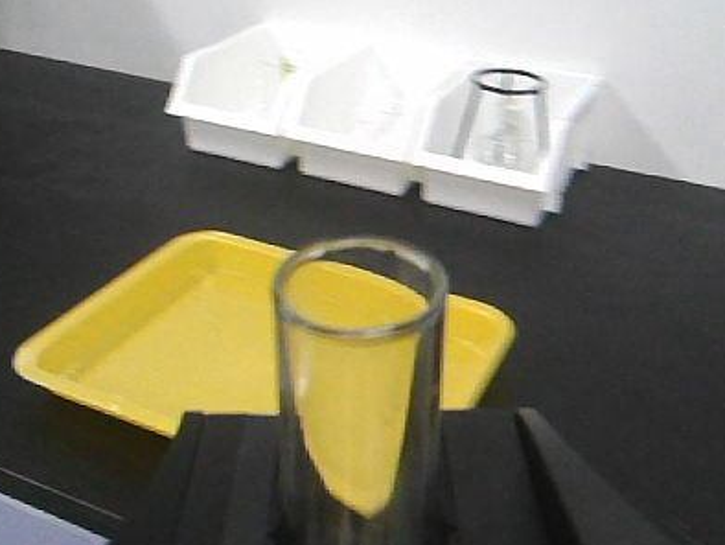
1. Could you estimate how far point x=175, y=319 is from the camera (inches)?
31.6 in.
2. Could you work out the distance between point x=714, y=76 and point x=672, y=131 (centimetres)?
8.0 cm.
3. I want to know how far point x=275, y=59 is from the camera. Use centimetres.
124.8 cm.
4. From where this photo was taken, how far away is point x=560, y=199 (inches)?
40.9 in.
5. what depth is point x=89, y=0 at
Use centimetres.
136.0 cm.
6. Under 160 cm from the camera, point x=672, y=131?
Yes.
